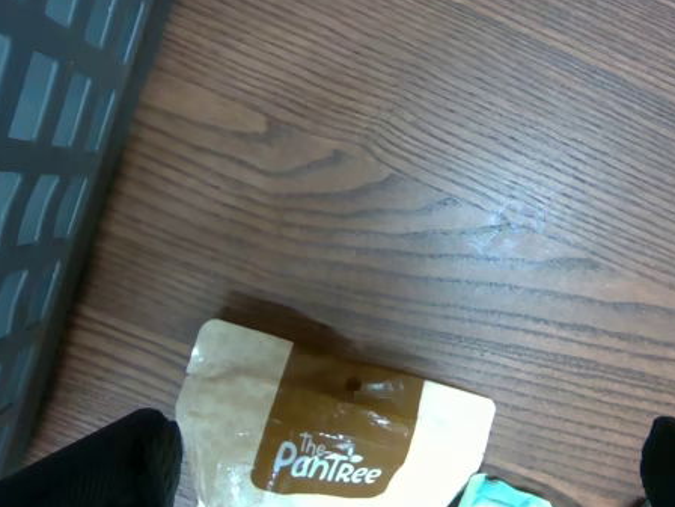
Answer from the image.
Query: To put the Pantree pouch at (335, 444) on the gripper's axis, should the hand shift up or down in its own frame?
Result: Down.
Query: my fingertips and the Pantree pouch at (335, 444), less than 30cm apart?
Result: Yes.
